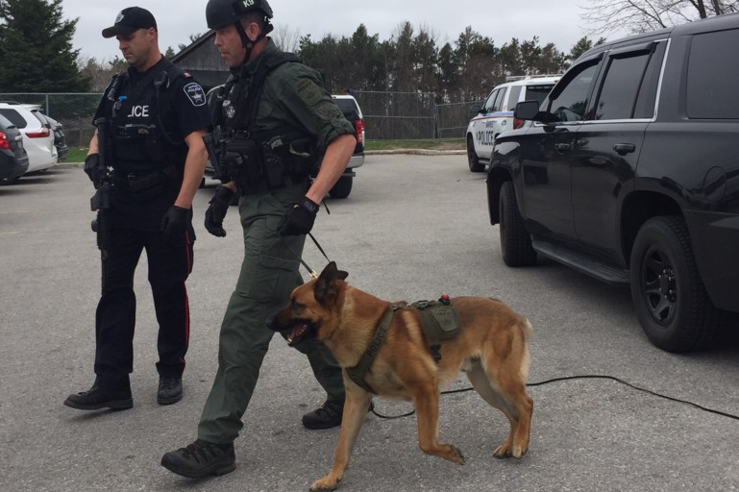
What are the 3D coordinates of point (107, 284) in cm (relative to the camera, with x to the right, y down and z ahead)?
(-141, 21, 424)

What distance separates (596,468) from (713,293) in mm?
1414

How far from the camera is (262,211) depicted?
3.50 metres

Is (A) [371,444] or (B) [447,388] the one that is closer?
(A) [371,444]

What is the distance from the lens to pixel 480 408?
3979mm

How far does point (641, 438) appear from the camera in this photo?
3.52 metres

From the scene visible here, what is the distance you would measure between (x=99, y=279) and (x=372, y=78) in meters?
32.4

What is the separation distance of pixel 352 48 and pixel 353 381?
120ft

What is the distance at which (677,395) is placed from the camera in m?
4.03

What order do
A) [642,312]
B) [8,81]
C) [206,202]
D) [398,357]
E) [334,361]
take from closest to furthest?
[398,357] < [334,361] < [642,312] < [206,202] < [8,81]

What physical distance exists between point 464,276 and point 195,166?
3564mm

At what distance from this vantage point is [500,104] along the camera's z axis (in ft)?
50.6

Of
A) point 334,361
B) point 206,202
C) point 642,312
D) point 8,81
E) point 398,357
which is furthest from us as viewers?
point 8,81

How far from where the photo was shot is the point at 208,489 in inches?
127

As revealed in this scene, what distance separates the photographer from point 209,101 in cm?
422

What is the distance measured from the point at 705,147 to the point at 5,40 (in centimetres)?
4108

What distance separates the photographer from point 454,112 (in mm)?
32832

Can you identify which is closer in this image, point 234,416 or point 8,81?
point 234,416

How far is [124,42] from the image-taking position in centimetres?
408

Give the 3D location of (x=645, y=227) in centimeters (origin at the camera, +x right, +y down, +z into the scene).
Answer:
(162, -11, 475)

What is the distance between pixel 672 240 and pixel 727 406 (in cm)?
101

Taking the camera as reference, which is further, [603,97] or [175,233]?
[603,97]

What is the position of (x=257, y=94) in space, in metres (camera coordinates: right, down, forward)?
(-0.50, -0.67, 3.52)
